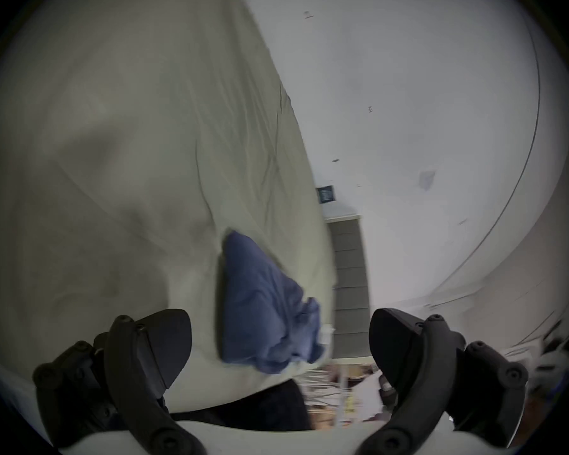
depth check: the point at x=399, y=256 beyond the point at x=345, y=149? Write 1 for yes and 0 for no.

1

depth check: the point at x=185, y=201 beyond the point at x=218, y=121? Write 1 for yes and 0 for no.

0

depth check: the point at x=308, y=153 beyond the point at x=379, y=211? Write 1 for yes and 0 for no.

0

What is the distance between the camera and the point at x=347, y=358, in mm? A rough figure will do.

915 mm

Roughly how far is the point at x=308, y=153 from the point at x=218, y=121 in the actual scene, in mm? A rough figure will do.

1102 mm

